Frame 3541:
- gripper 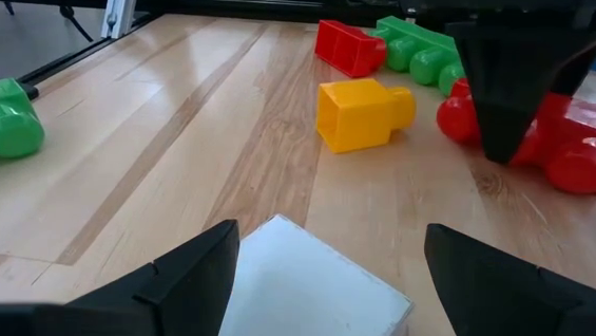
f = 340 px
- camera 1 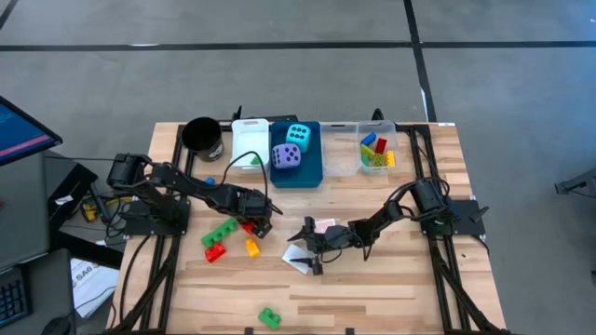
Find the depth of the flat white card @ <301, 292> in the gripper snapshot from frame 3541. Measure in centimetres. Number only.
11.0
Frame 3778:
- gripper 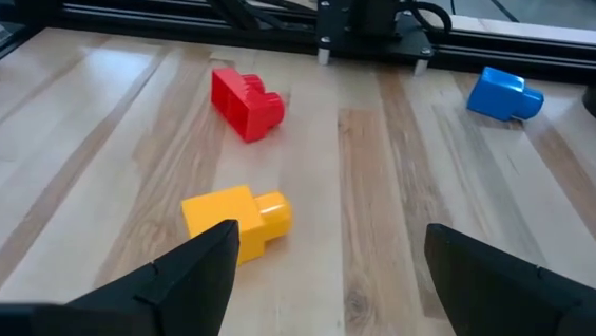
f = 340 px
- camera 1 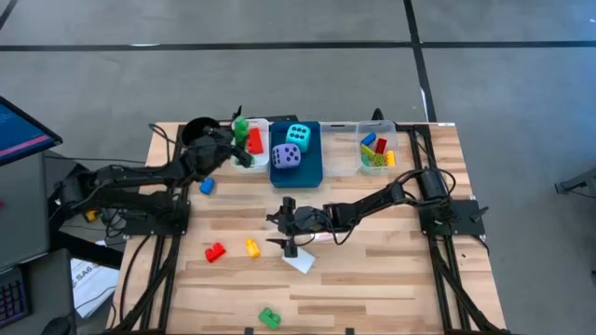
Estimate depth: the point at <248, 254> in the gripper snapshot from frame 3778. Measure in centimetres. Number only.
19.1
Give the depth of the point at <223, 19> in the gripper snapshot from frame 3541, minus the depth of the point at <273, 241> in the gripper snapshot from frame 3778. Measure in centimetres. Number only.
22.3
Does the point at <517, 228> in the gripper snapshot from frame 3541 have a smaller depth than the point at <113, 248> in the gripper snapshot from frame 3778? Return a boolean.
true
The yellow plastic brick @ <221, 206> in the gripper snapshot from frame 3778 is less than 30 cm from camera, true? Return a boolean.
true
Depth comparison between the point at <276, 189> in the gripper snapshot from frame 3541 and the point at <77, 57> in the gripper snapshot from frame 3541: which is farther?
point at <77, 57> in the gripper snapshot from frame 3541
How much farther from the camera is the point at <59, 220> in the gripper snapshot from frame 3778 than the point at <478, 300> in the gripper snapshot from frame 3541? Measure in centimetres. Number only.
12.7
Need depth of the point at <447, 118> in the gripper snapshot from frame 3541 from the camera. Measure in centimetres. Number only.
20.4
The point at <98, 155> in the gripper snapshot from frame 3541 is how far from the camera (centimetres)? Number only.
19.9
